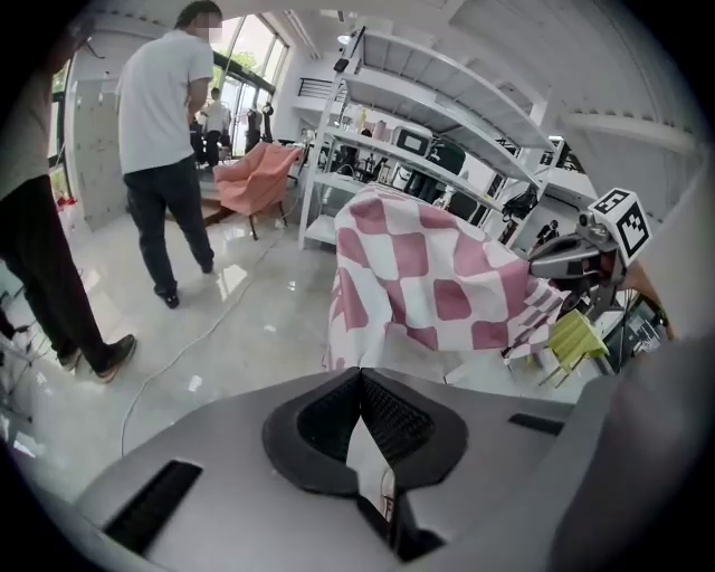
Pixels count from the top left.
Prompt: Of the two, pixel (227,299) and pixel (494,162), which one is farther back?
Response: That's pixel (494,162).

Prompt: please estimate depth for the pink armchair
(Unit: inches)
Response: I'd say 43.7 inches.

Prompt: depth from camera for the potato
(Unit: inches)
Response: I can't find the potato in this picture.

